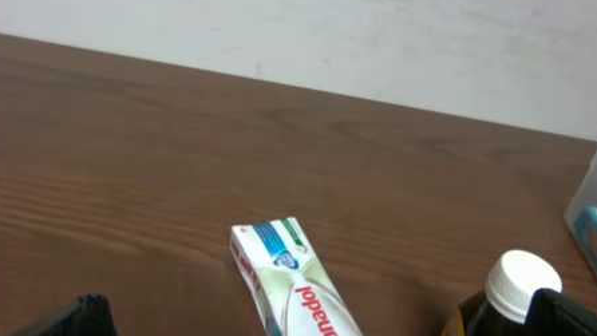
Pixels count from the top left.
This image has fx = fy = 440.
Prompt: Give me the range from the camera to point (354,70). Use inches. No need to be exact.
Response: 24

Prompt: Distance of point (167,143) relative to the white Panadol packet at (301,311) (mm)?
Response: 257

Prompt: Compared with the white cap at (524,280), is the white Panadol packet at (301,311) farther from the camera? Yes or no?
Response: Yes

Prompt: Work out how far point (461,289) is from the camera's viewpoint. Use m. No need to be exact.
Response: 0.34

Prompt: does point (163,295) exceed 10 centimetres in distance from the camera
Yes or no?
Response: Yes

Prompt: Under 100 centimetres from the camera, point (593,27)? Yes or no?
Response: Yes

